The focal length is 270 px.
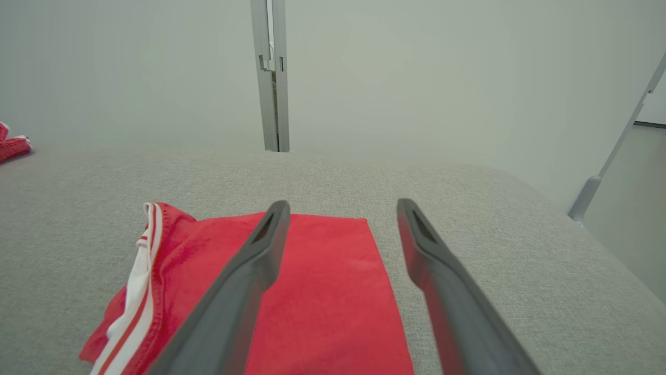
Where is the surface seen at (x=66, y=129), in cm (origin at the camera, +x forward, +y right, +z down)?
(83.0, -85.5, -18.6)

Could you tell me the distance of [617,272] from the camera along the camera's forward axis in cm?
28.7

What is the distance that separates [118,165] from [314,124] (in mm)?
484

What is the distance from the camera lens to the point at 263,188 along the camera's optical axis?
0.367 meters

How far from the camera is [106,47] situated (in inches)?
27.43

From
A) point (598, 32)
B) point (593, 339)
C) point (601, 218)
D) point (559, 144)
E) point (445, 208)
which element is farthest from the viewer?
point (601, 218)

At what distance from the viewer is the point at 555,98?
27.28 inches

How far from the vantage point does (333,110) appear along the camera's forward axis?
2.465 ft

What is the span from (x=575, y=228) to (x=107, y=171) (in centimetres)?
66.8

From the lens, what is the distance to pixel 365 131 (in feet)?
2.540

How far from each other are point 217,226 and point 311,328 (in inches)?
4.70

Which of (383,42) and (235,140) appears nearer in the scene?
(383,42)

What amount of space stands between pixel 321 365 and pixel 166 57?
831 mm

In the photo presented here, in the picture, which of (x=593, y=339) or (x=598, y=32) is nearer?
(x=593, y=339)

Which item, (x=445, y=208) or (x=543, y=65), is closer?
(x=445, y=208)

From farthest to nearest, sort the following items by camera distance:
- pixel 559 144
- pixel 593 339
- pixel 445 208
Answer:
pixel 559 144, pixel 445 208, pixel 593 339

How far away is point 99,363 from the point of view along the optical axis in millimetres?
143

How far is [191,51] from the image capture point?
69.1 centimetres

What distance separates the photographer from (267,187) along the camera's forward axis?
0.370 meters

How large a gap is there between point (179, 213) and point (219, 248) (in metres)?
0.051

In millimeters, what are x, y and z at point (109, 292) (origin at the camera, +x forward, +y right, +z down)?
(222, -189, 89)

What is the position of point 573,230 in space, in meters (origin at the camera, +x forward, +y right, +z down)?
(0.348, 0.319, 0.057)

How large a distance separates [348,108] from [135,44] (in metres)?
0.590
